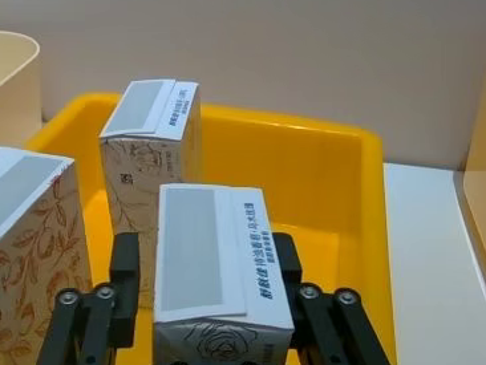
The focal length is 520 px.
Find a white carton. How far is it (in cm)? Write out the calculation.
Position in the image: (221, 301)
Edges: (157, 273), (281, 275)
Apparent span = sqrt((281 - 157)^2 + (275 - 273)^2) = 124 px
Actual span: about 3.4 cm
Distance from the camera = focal length * actual span / apparent span = 520 * 3.4 / 124 = 14.3 cm
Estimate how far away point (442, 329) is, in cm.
26.0
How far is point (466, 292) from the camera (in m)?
0.282
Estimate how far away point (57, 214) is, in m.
0.189
